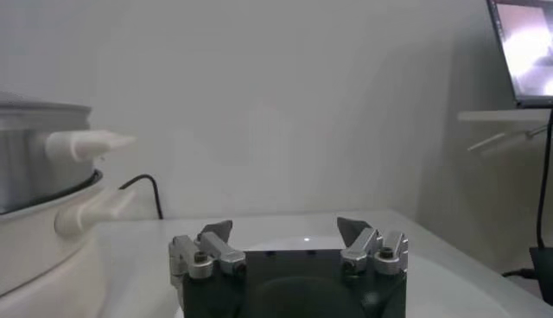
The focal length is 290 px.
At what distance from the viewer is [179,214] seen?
61.0 centimetres

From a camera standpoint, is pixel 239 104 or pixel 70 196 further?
pixel 239 104

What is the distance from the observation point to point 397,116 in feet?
2.08

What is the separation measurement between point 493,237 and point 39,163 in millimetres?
904

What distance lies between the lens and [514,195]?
0.71m

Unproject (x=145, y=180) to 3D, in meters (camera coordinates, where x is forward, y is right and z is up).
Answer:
(0.587, -0.276, -0.037)

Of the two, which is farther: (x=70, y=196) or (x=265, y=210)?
(x=265, y=210)

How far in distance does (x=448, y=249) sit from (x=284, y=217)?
30.5cm

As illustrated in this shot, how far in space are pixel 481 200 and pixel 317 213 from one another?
0.42m

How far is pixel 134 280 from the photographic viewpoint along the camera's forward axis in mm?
380

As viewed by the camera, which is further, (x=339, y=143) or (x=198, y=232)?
(x=339, y=143)

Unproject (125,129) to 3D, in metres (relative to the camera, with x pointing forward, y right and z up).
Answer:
(0.562, -0.303, 0.065)

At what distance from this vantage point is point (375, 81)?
612 mm

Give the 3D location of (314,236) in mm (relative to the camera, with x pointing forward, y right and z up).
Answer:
(510, 63, -131)

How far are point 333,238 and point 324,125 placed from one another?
0.25 metres

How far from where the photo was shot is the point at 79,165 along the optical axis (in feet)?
0.85

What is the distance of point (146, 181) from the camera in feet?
1.93

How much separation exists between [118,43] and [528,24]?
0.78 m

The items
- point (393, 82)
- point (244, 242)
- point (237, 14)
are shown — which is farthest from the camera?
point (393, 82)

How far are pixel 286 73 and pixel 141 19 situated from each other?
0.29m

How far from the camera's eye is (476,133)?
0.67 m

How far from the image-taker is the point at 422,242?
48.0cm

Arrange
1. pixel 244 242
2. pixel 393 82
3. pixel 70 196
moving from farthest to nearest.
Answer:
pixel 393 82
pixel 244 242
pixel 70 196
